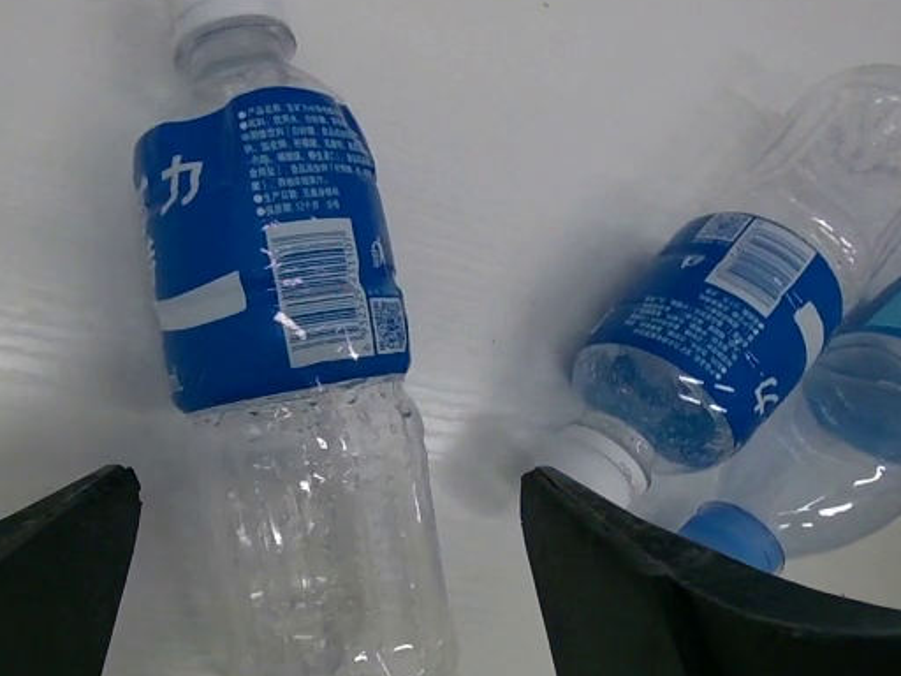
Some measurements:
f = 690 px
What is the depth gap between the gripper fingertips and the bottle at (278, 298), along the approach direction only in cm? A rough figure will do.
3 centimeters in the pointing direction.
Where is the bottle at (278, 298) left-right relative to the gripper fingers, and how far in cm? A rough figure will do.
Maybe 1 centimeter left.
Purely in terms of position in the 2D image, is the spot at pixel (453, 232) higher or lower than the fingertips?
The spot at pixel (453, 232) is higher in the 2D image.
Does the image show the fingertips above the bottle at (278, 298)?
No.
